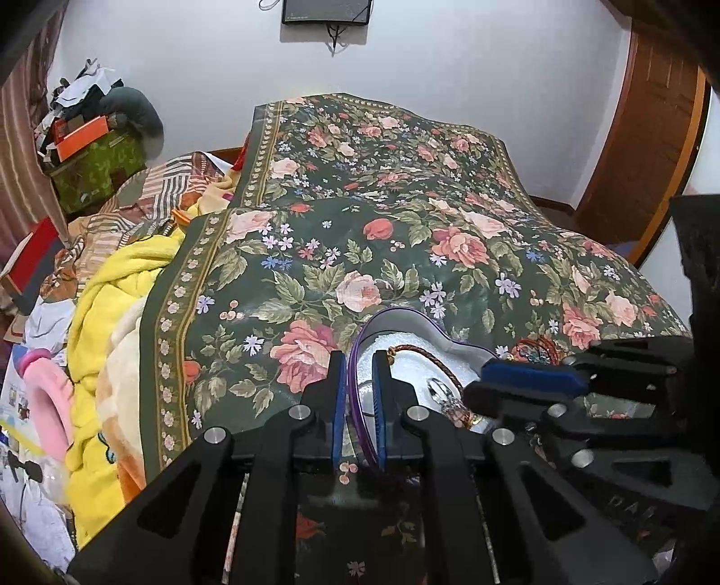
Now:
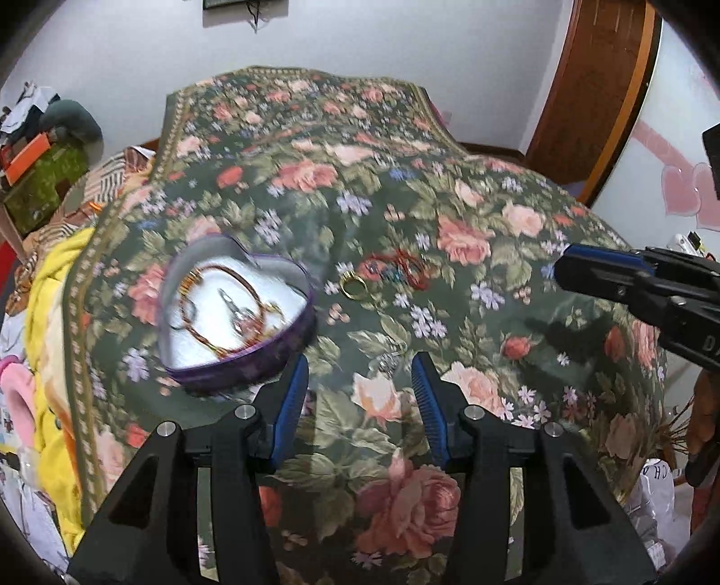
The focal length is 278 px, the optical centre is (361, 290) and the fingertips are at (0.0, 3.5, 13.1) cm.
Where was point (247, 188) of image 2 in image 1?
[403, 249]
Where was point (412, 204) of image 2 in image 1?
[547, 290]
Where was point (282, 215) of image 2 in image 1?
[447, 289]
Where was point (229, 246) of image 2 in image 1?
[420, 325]
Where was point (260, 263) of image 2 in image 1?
[453, 347]
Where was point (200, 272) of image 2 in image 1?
[394, 352]
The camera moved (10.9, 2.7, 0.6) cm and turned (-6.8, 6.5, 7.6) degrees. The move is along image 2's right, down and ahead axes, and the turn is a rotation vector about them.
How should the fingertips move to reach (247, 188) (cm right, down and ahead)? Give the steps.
Match in image 1: (403, 249)
Lens distortion: too large to triangulate
Estimated depth: about 23.0 cm
Right of the camera: about -10.6 cm
Down from the camera: about -9.4 cm
From the fingertips = (right, down, depth) - fingertips = (-10.6, -9.4, 23.0) - (0.0, 3.5, 13.1) = (-10.6, -12.9, 9.9) cm
Is that point where the fingertips would close? no
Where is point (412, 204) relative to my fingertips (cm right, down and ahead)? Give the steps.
Match in image 1: (547, 290)
Lens distortion: too large to triangulate
Estimated depth: about 24.7 cm
Right of the camera: about 4.8 cm
Down from the camera: about -7.9 cm
From the fingertips = (right, down, depth) - fingertips = (4.8, -7.9, 24.7) - (0.0, 3.5, 13.1) = (4.8, -11.4, 11.6) cm
Is that point where the fingertips would close? no
